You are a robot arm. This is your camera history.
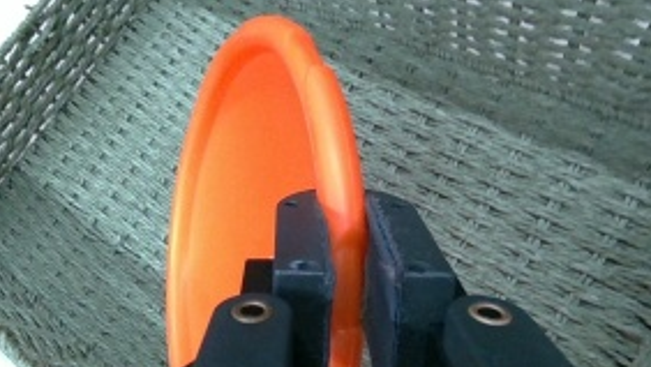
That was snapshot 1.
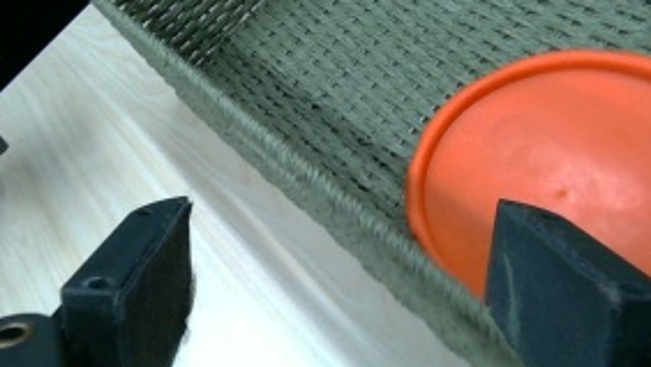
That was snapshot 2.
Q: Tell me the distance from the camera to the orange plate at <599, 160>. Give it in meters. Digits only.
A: 0.248
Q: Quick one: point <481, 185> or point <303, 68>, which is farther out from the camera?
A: point <303, 68>
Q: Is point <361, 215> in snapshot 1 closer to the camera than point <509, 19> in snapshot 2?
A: yes
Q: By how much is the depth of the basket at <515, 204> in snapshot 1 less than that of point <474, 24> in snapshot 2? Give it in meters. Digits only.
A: 0.078
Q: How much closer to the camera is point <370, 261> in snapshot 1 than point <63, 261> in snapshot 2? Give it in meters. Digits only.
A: 0.288
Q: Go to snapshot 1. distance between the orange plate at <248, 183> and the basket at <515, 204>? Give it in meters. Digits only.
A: 0.134
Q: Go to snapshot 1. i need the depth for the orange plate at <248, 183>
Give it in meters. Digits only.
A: 0.206
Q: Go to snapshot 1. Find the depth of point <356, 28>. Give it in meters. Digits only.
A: 0.319
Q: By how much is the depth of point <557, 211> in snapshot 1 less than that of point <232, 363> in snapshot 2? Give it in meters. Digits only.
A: 0.040
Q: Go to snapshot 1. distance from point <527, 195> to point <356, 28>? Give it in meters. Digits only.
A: 0.145
